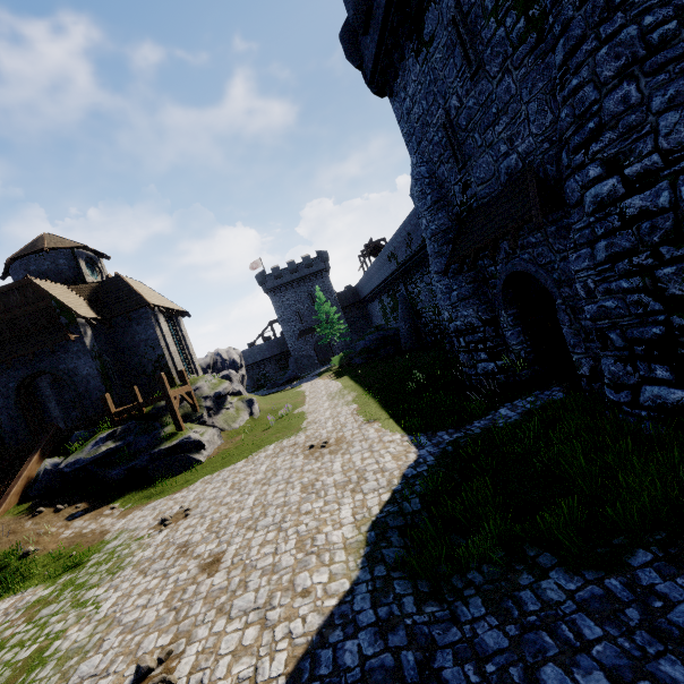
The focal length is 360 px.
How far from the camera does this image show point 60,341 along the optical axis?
20434 mm

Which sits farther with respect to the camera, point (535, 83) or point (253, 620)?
point (535, 83)

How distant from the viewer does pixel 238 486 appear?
41.4 ft

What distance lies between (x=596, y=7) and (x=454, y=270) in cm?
886

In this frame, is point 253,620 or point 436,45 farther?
point 436,45

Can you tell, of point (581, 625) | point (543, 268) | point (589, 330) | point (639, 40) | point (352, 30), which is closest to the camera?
point (581, 625)

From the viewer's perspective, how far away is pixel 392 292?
40.4 metres

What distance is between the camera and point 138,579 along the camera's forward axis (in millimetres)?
8571

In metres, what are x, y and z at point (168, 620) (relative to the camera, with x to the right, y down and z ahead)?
(-3.17, 5.06, 6.61)

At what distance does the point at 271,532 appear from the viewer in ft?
27.7

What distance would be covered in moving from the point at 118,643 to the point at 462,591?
20.0ft

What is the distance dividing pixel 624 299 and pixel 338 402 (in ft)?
52.5

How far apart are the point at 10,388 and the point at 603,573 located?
90.4 ft

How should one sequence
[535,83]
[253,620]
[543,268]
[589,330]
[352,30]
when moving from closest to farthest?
[253,620] → [535,83] → [589,330] → [543,268] → [352,30]

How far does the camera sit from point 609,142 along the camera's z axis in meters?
6.89

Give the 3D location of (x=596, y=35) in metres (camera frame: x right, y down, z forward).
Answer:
(4.71, -5.68, 6.73)

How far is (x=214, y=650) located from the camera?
5.47 meters

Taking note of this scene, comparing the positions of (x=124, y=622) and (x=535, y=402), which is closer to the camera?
(x=124, y=622)

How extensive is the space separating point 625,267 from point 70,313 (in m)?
25.4

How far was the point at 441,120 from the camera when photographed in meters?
12.6

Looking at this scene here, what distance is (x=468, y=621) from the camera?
4.90 meters

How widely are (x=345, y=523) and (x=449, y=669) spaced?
12.4 ft

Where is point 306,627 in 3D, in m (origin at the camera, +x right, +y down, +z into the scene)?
(-0.52, 4.17, 5.33)
